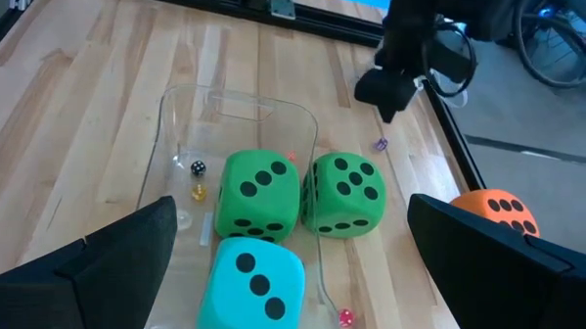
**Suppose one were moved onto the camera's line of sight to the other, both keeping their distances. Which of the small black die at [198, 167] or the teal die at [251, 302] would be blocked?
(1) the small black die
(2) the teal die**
(1)

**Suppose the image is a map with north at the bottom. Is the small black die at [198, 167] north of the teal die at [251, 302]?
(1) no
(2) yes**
(1)

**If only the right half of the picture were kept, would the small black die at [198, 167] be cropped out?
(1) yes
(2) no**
(1)

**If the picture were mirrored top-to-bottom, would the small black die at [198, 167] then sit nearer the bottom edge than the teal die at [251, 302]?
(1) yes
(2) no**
(1)

